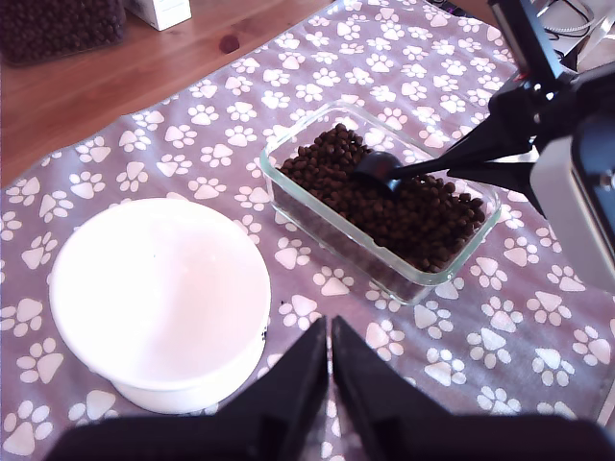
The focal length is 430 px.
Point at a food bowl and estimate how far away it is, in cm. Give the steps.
Location: (160, 288)
Endpoints: (87, 222), (245, 380)
Size in pixels = √((245 − 87)² + (380 − 222)²) = 223 px
Physical size ≈ 15.0 cm
Depth = focal length × physical size / size in pixels = 430 × 15.0 / 223 = 28.9 cm
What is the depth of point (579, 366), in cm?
34.2
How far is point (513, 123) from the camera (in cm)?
23.7
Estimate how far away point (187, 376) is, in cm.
25.0
